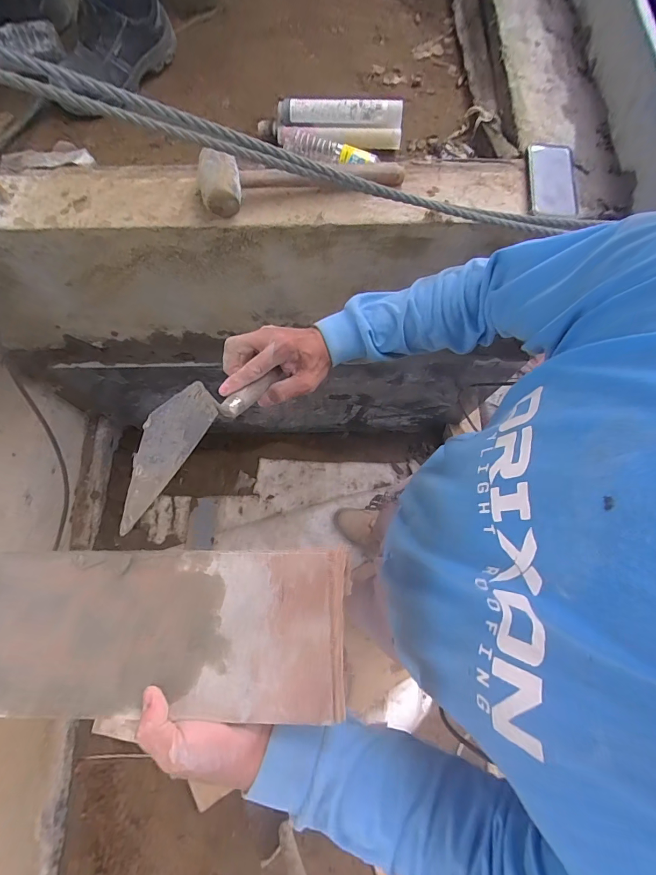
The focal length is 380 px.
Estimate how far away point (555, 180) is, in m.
0.675
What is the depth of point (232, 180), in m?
0.590
